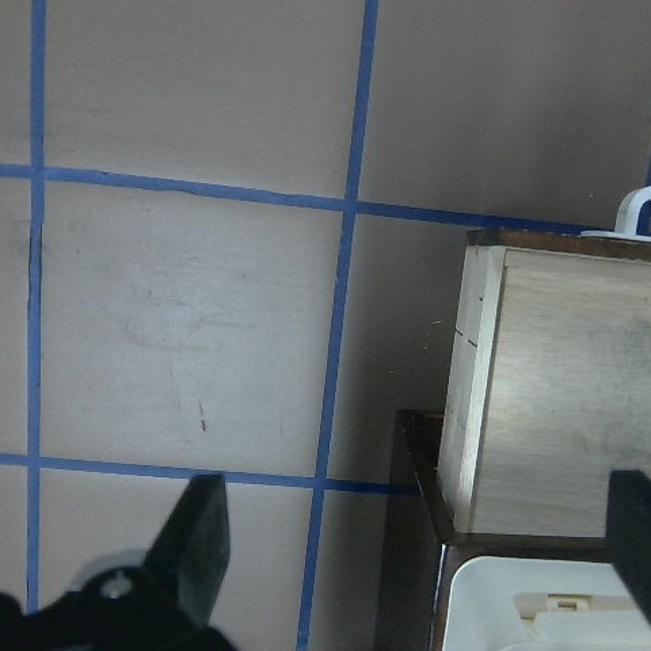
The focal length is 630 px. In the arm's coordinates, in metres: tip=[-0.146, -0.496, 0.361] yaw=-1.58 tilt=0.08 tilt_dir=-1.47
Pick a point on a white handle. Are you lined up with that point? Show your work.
White handle: at (634, 202)
Where the gripper would land: (360, 284)
Offset right in the picture ≈ 0.149 m
Offset up in the picture ≈ 0.064 m
Picture right, in the arm's axes = (cos(yaw), sin(yaw)) = (cos(-1.58), sin(-1.58)) = (-0.009, -1.000)
Picture up, in the arm's axes = (-sin(yaw), cos(yaw)) = (1.000, -0.009)
Move = offset right × picture right + offset up × picture up = 0.149 × (-0.009, -1.000) + 0.064 × (1.000, -0.009) = (0.063, -0.150) m
New position = tip + move = (-0.146, -0.496) + (0.063, -0.150) = (-0.083, -0.646) m
Length of the move = √(0.063² + (-0.150)²) = 0.163 m
Lined up (within 0.02 m)? 0.163 ≥ 0.02, so no
